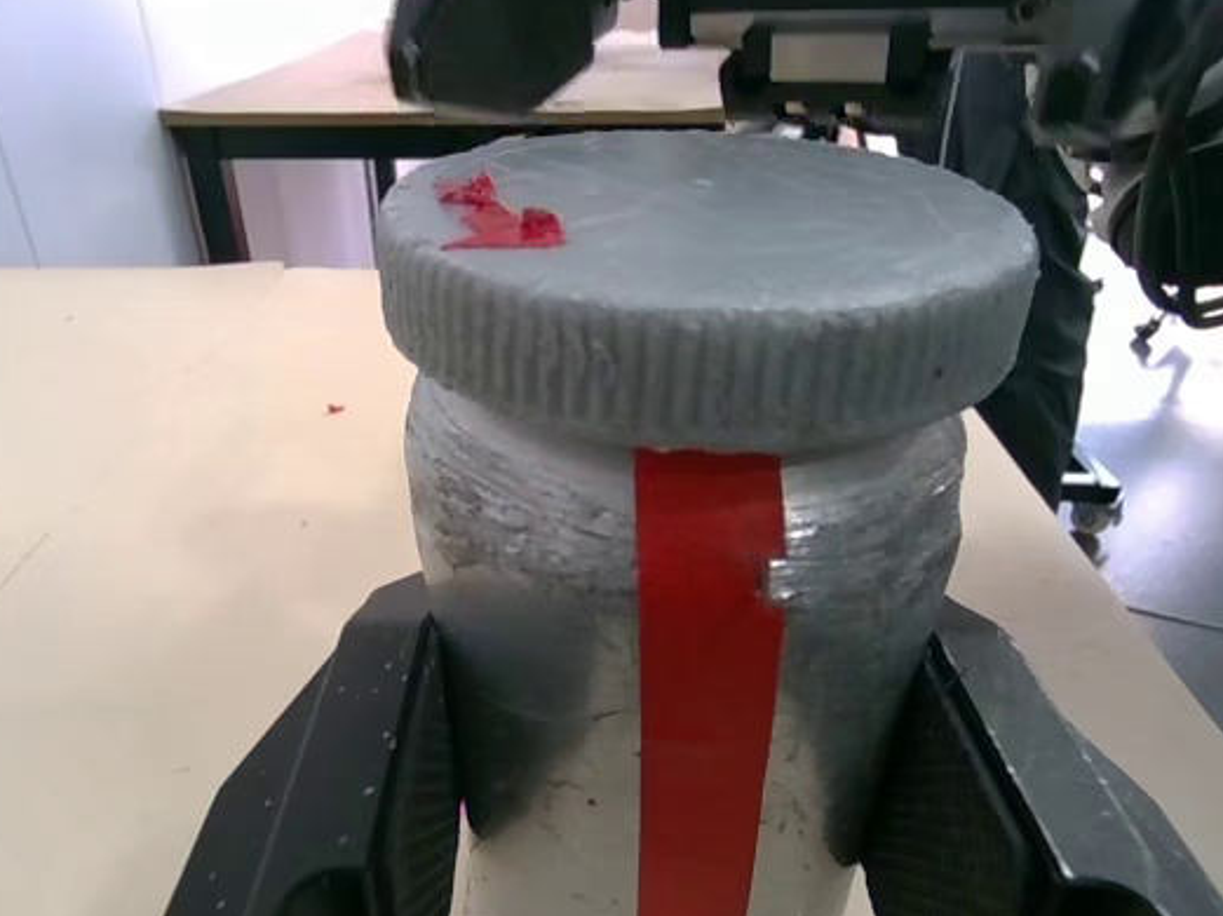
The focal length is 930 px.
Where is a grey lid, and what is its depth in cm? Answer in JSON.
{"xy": [754, 292], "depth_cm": 5.7}
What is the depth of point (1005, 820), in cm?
6.1
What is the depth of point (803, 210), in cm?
7.2
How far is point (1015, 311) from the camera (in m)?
0.064
